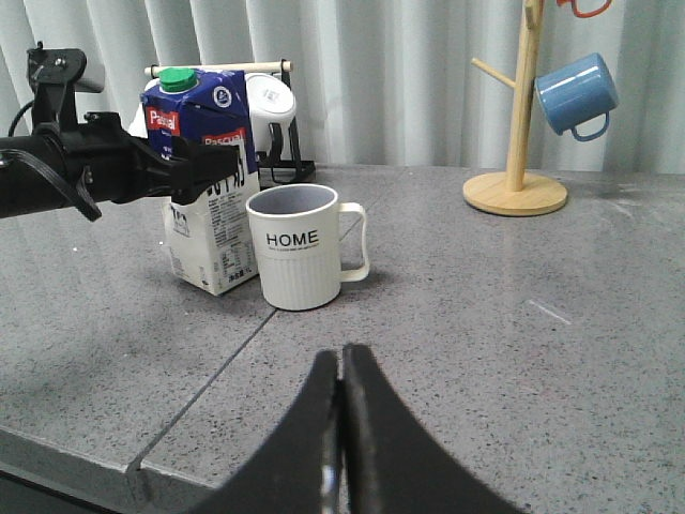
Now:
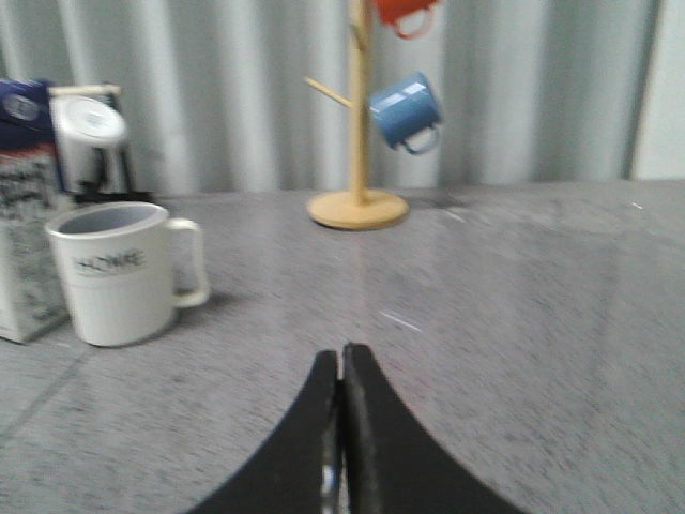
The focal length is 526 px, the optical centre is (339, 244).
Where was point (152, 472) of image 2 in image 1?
hidden
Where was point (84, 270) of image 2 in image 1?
[273, 246]
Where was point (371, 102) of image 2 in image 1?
[539, 84]
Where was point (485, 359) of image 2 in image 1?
[644, 373]
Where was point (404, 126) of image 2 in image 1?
[574, 112]
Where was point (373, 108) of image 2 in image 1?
[540, 92]
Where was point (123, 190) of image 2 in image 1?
[290, 158]
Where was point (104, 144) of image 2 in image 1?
[278, 118]
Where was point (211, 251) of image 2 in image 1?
[368, 226]
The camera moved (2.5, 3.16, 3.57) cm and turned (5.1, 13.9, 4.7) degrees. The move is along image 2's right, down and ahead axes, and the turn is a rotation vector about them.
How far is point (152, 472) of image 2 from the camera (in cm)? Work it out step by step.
In image 1: hidden, so can't triangulate
Depth by eye ≈ 29.4 cm
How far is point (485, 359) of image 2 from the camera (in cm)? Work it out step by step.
In image 1: (644, 373)
Lens distortion: small
Without the rotation = (644, 373) rotated by (-5.1, -13.9, -4.7) degrees = (507, 389)
Shift in y = 389 - 359 = 30 px
Pixels from centre = 389 - 244 = 145 px
Depth = (focal length × move down - pixels from centre × move ahead) / shift = (526 × 3.16 - 145 × 3.57) / 30 = (1662.16 - 517.65) / 30 = 1144.51 / 30 = 38.2 cm
